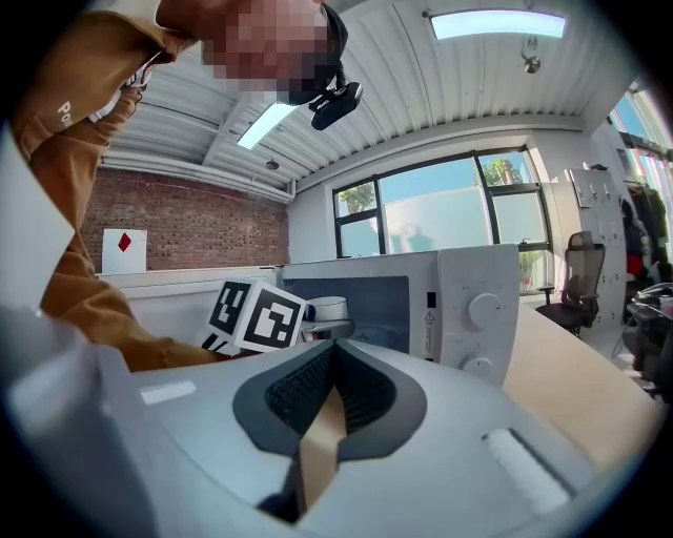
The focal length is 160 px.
Input: Compute the depth of the spot at (232, 208) in camera coordinates. Tell me briefly.
Output: About 2.5 m from the camera.
Input: Determine whether the spot at (252, 249) is positioned farther from the camera than the cup located at (327, 311).
Output: yes
Input: I want to know how far the spot at (233, 191) is from the camera. Tell me briefly.
Output: 2.5 m from the camera.
Input: Looking at this photo, what's the depth of the spot at (411, 156)? Tell me briefly.
Output: Estimated at 2.0 m.
Input: which is deeper the spot at (311, 211) or the spot at (432, 168)
Tell me briefly.
Output: It would be the spot at (311, 211).
